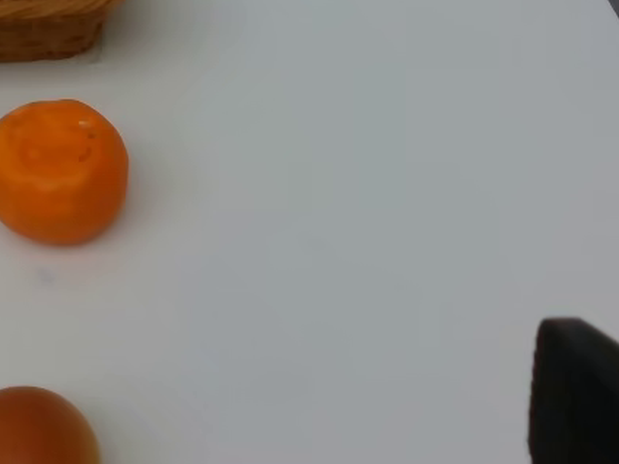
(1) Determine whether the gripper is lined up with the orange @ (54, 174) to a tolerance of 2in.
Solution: no
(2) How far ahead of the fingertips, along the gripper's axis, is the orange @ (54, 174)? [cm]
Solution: 28.3cm
